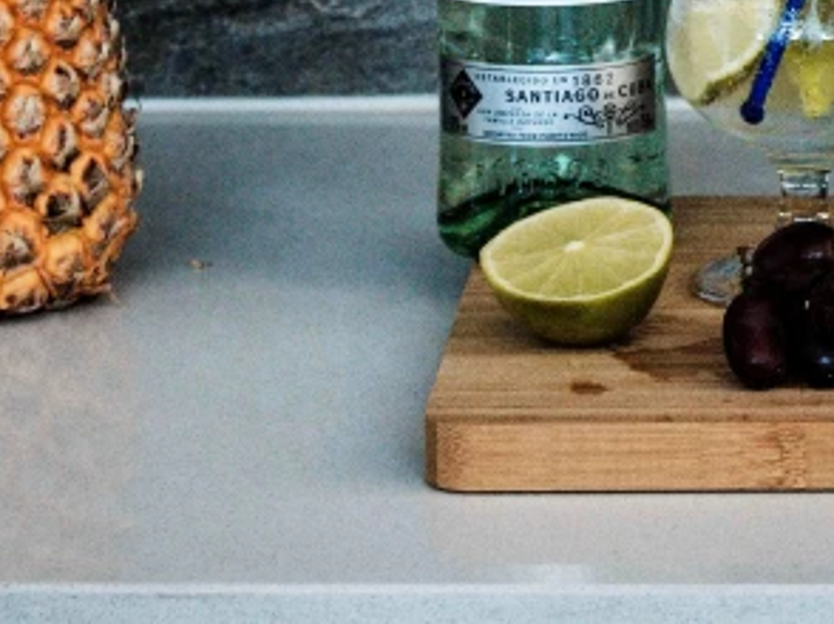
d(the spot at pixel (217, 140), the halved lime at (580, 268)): 33 centimeters.
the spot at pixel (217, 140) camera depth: 149 centimeters.
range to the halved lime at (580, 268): 119 centimeters.
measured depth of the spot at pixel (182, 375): 121 centimeters.
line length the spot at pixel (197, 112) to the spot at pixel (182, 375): 32 centimeters.
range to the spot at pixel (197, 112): 152 centimeters.
